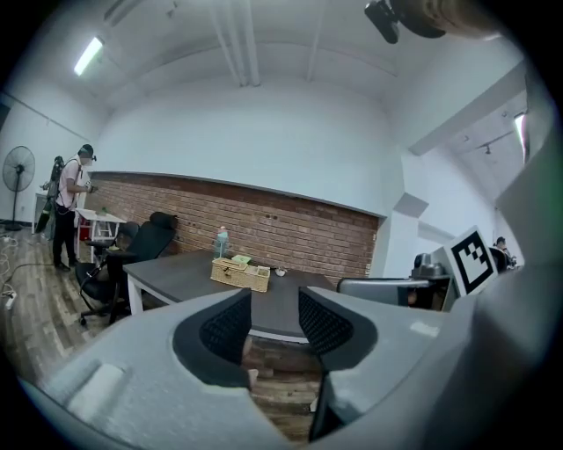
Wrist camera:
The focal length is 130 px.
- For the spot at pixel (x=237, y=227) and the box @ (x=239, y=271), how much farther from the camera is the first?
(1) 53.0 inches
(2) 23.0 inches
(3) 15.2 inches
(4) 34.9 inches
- 2
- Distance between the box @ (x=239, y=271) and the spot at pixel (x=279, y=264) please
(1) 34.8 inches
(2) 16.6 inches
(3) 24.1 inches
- 3
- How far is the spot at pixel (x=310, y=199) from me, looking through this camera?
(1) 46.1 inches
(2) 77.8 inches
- 1
